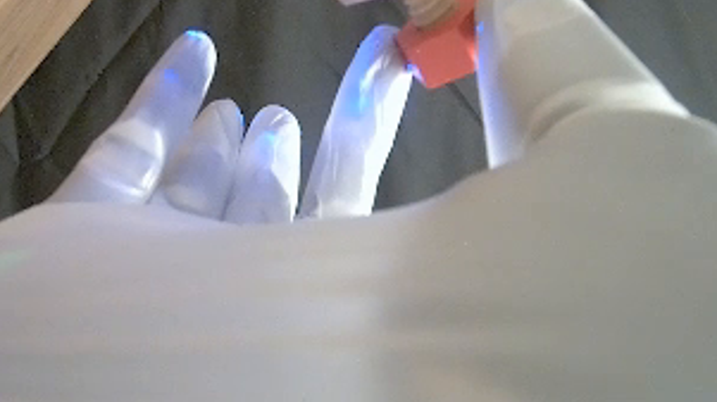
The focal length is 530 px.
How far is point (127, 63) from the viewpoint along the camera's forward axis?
0.527m

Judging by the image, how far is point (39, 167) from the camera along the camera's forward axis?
526 millimetres

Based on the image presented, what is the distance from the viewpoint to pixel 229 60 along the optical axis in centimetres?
55.6

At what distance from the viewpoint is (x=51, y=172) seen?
53.0 cm

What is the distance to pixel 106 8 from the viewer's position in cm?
50.9

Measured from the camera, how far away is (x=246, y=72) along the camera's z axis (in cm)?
56.3

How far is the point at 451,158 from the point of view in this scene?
669mm

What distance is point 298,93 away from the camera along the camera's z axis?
58.5 cm

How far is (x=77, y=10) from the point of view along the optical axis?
48.1 cm
